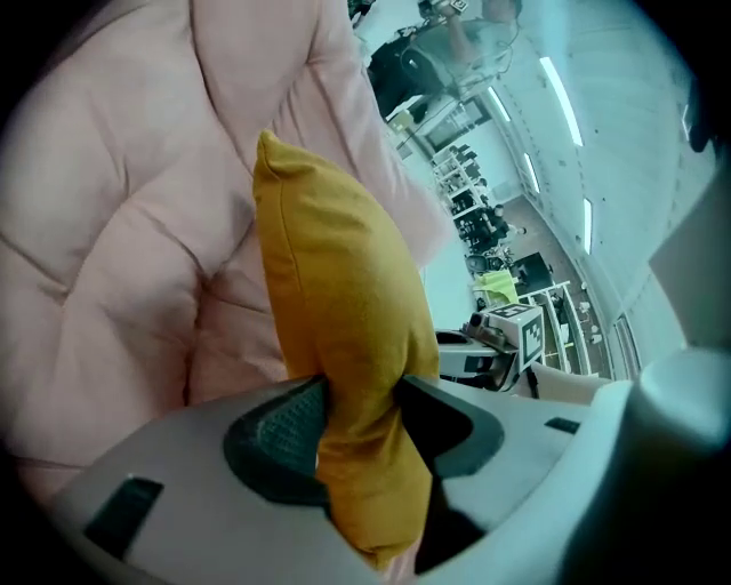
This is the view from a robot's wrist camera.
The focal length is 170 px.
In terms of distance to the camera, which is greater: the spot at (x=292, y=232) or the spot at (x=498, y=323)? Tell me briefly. My answer is the spot at (x=498, y=323).
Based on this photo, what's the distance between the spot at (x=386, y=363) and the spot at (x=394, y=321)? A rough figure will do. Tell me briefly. My estimate is 25 mm.
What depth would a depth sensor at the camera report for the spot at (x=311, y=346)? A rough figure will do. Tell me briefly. Looks like 92 mm.
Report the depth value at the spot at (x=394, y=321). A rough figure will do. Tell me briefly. 96 mm, roughly.
